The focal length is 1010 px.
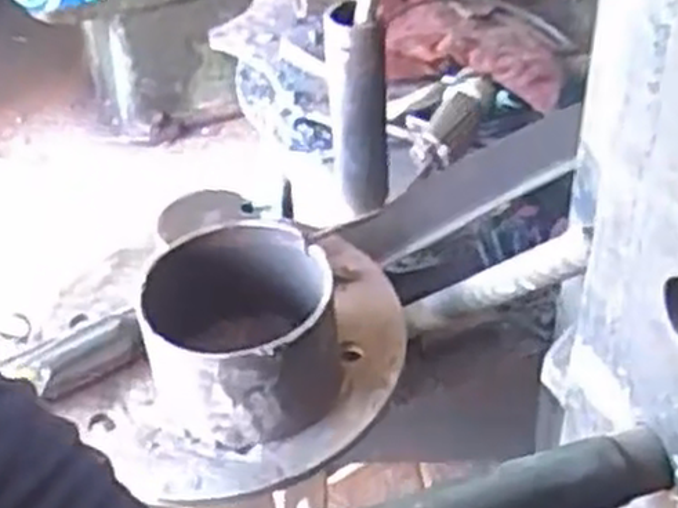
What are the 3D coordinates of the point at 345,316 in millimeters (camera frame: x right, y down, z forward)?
(4, 41, 658)

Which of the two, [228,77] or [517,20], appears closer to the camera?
[517,20]

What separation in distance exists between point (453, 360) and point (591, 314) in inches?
9.96

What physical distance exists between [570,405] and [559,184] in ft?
0.860

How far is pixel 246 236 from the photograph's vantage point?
2.011 ft

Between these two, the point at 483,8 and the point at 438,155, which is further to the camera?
the point at 483,8

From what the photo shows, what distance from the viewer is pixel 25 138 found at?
7.880 ft

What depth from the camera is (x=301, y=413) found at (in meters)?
0.587

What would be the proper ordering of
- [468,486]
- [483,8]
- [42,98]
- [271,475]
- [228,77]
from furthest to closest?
[42,98] > [228,77] > [483,8] > [271,475] > [468,486]

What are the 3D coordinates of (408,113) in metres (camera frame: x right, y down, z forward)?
(0.061, -0.123, 0.890)

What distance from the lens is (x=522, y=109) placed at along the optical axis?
0.897 m

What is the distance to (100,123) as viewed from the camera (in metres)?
2.422

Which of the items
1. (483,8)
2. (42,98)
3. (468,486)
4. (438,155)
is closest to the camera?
(468,486)

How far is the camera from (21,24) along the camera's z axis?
8.702ft

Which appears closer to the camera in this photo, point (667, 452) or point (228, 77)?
point (667, 452)

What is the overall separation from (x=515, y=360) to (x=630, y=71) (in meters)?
0.367

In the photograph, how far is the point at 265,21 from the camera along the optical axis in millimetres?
1021

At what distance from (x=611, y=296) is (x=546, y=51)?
1.538 ft

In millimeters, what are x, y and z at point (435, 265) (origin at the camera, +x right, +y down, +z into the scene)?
(76, 9, 806)

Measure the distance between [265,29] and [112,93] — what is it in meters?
1.470

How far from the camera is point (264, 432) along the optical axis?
0.580 m

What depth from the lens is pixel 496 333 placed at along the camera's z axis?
0.761m

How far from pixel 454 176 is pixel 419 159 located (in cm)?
6.3
